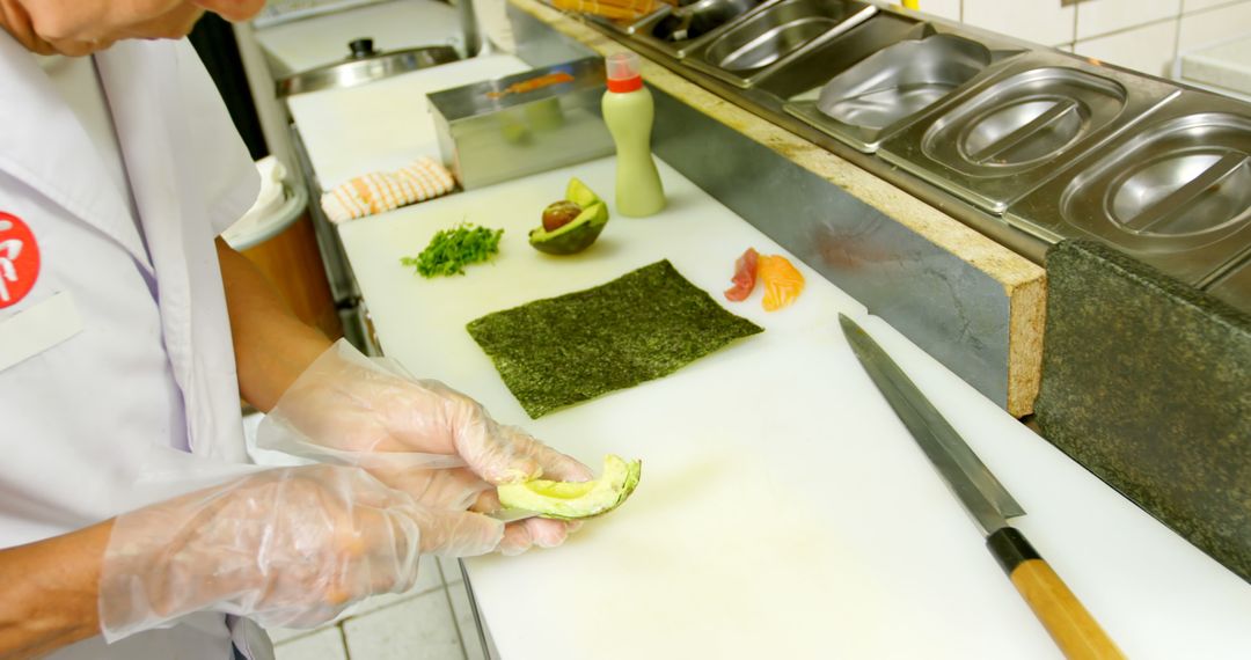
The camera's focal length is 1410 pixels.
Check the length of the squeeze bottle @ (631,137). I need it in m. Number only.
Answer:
0.16
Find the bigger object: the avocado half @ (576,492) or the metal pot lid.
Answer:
metal pot lid
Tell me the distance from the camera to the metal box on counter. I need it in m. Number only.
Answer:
1.54
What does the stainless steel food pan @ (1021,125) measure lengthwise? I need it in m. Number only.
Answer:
0.24
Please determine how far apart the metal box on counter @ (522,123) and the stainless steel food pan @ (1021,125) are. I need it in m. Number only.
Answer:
0.56
